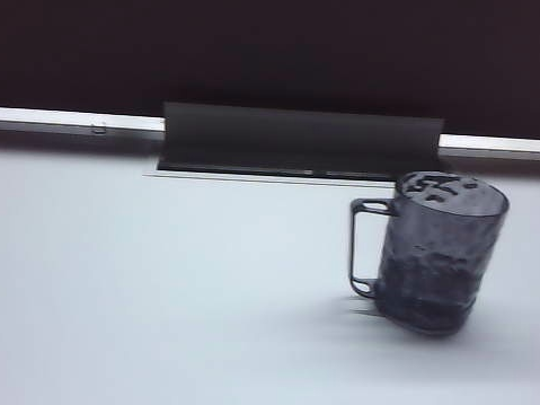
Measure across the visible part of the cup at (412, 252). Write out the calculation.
Physical span ≈ 12.0 cm
Edges: (389, 319), (442, 172)
Span in the image = √((442 − 389)² + (319 − 172)²) = 156 px
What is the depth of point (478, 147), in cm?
74.1
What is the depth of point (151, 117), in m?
0.68
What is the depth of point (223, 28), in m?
0.63
